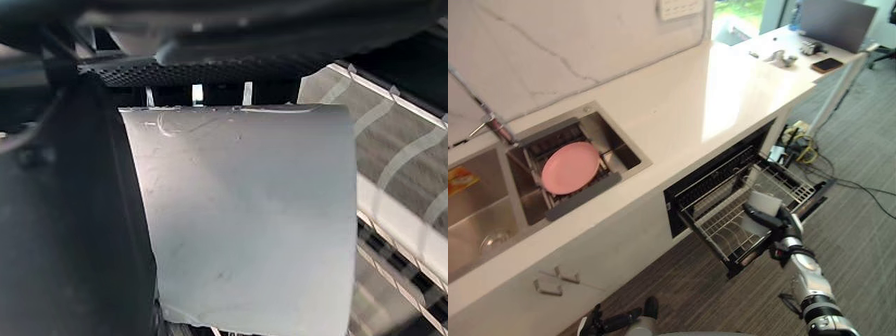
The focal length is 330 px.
which farther the spot at pixel 361,45 or the spot at pixel 198,313: the spot at pixel 198,313
the spot at pixel 209,259 depth: 3.3 inches
the spot at pixel 96,331 camera distance: 2.3 inches
depth to the spot at pixel 57,37: 2.0 inches
depth to the spot at pixel 80,260: 2.0 inches
line length the spot at pixel 198,313 to the spot at pixel 96,331: 1.3 inches
the spot at pixel 105,60 camera range: 2.7 inches
3D distance between the spot at pixel 209,259 and the spot at pixel 80,260: 1.5 inches
